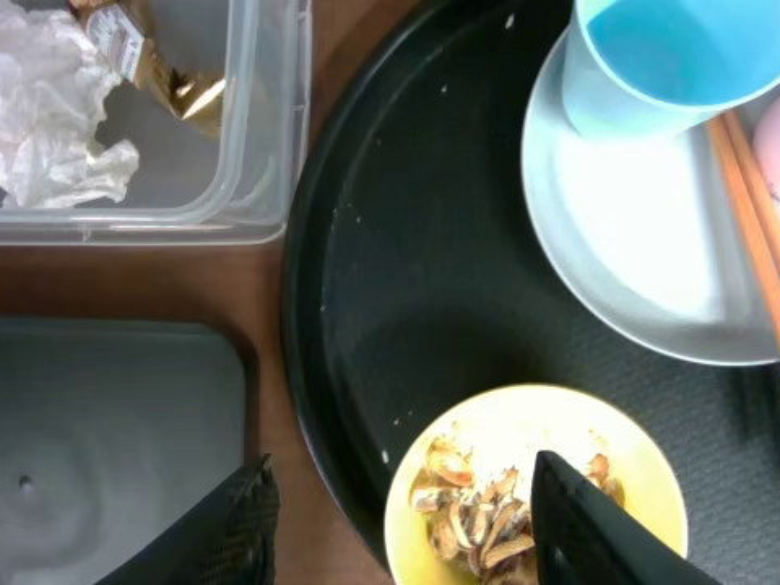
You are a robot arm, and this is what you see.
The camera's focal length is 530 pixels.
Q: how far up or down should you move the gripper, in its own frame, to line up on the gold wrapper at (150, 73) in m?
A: up: 0.058
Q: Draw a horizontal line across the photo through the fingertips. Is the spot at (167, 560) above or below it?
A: below
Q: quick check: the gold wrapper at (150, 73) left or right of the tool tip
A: left
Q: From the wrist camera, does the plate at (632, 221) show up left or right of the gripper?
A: right
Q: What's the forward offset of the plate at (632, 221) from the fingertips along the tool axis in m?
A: 0.172
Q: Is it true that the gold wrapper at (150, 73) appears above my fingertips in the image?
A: yes
